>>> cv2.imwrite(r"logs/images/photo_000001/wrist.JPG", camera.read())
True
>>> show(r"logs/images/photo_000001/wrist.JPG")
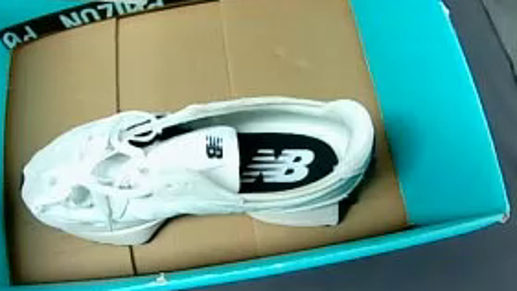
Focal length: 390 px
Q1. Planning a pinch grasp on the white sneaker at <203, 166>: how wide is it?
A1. 77 millimetres

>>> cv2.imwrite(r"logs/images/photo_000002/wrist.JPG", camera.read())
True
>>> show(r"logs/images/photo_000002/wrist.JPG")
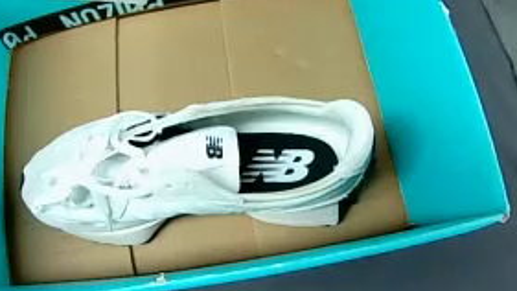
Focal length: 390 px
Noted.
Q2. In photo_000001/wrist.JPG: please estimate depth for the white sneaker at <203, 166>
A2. 254 millimetres

